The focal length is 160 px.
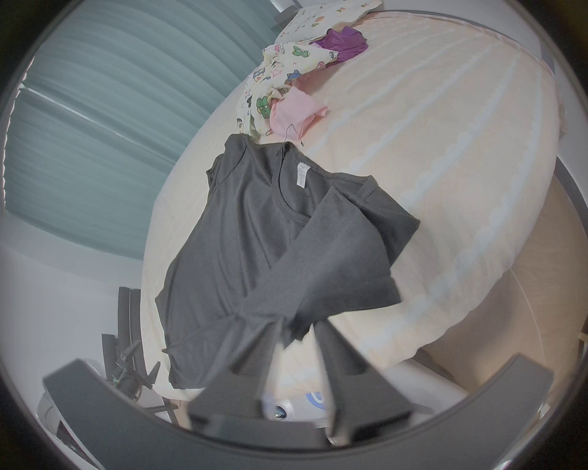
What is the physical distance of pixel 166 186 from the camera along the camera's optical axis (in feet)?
2.953

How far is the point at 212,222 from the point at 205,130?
0.780 m

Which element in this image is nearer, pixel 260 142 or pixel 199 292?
pixel 199 292

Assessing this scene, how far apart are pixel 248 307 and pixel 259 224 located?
0.369 ft

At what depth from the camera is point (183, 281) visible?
0.325 m

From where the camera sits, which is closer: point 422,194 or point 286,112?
point 422,194

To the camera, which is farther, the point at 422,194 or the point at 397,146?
the point at 397,146

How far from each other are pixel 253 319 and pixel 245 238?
11.5cm

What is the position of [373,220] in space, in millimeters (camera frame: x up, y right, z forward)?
(12, 66, 124)

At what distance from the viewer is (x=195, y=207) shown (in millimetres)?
411

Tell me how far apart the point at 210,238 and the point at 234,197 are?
101 millimetres

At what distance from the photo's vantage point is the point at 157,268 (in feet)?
1.702

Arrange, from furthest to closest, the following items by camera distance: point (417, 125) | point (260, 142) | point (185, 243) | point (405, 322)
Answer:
point (185, 243) → point (260, 142) → point (417, 125) → point (405, 322)

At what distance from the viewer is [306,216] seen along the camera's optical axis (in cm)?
18.6

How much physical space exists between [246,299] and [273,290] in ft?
0.192

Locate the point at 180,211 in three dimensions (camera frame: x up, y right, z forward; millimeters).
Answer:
(84, -409, 493)

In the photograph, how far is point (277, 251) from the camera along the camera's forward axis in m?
0.192

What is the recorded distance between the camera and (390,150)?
6.09 inches

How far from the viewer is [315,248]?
148 mm

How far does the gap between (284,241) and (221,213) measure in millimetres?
185

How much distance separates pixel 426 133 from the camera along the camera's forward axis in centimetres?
13.1

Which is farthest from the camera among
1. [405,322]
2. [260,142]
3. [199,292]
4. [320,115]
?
[260,142]

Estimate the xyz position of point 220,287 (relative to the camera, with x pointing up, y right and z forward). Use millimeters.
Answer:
(-87, -121, 240)
